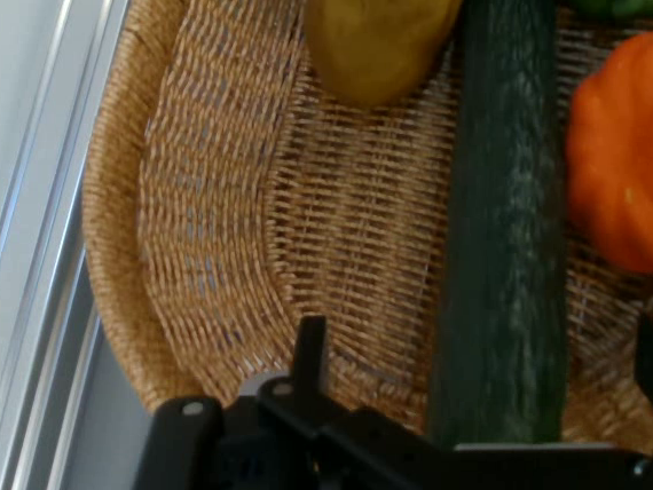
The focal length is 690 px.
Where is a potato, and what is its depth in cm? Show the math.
Location: (384, 14)
Endpoints: (305, 24), (453, 24)
Apparent size = 453 - 305 = 148 px
Real size: about 5.9 cm
Distance from the camera = focal length * real size / apparent size = 690 * 5.9 / 148 = 27.5 cm
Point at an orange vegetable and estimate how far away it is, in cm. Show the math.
Location: (642, 163)
Endpoints: (640, 34), (640, 271)
Apparent size = 271 - 34 = 237 px
Real size: about 7.9 cm
Distance from the camera = focal length * real size / apparent size = 690 * 7.9 / 237 = 23.0 cm
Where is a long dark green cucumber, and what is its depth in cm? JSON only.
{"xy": [504, 227], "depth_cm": 22.2}
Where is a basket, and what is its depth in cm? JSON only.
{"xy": [212, 238], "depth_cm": 30.9}
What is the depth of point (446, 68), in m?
0.31
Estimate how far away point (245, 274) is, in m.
0.31
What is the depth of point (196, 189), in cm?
31.0
